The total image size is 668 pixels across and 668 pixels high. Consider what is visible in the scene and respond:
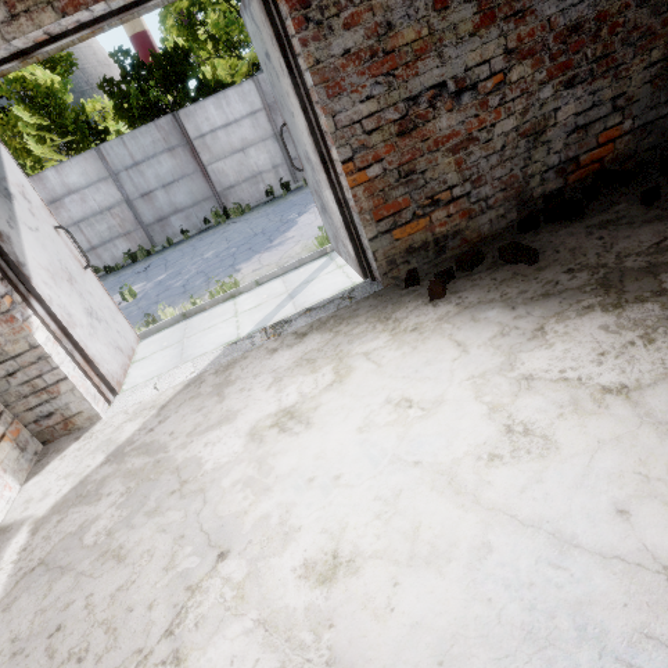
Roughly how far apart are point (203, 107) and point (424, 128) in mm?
14600

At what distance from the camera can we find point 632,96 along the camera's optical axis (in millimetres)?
3386

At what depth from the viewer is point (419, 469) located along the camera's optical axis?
6.03ft

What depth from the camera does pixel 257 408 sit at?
2714 millimetres

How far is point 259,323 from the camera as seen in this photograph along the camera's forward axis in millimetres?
7102

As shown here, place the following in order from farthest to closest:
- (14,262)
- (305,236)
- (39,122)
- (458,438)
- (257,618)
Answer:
(39,122) > (305,236) > (14,262) > (458,438) > (257,618)

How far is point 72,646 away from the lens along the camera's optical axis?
5.62 ft

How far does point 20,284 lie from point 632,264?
3.95 m

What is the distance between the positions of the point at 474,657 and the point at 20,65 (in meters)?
5.32

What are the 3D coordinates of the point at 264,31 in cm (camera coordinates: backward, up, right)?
(-326, 211, -49)

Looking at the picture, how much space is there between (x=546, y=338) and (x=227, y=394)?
1.99 metres

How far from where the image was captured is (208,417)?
2830 millimetres

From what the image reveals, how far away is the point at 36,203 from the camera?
3.92m

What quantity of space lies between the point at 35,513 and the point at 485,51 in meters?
4.08

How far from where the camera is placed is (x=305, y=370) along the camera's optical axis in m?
2.88

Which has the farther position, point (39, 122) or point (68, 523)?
point (39, 122)

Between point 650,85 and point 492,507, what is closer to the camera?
point 492,507

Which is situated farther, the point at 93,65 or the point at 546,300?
the point at 93,65

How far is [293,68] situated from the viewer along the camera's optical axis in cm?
309

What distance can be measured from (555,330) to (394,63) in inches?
77.6

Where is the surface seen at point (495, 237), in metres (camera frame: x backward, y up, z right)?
(-3.54, 0.75, 1.28)

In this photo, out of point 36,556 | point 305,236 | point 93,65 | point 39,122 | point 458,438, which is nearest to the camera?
point 458,438

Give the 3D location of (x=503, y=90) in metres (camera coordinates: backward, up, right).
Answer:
(-3.16, 1.66, 1.17)
